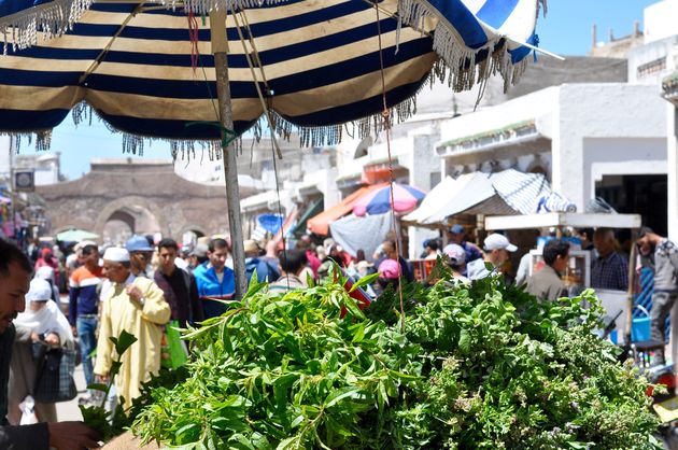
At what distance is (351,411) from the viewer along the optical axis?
2.29 m

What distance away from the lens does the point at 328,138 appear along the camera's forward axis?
209 inches

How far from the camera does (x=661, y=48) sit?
20.4m

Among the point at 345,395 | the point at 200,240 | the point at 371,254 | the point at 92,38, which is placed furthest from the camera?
the point at 371,254

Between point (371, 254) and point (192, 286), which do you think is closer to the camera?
point (192, 286)

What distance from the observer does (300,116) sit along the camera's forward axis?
5.16 m

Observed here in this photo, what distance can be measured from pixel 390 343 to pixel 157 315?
465 cm

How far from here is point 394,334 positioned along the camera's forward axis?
2.53 m

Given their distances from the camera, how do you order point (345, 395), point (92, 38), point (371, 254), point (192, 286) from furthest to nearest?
1. point (371, 254)
2. point (192, 286)
3. point (92, 38)
4. point (345, 395)

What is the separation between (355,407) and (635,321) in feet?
23.5

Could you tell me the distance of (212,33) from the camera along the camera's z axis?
4262 millimetres

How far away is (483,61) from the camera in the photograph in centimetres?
360

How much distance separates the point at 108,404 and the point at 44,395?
5.31ft

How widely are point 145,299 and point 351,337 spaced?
471 centimetres

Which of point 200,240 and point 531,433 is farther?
point 200,240

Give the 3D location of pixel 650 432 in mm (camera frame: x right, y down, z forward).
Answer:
(992, 659, 2854)

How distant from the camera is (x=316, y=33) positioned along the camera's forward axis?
192 inches

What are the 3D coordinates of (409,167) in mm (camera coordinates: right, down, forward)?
(1956, -1598, 24875)

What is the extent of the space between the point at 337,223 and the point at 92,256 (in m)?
8.58

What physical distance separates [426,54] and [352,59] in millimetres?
549

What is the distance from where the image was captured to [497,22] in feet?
10.7

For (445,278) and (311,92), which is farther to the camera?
(311,92)

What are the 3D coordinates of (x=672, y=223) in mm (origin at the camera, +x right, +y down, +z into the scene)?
(5178, -25, 13938)
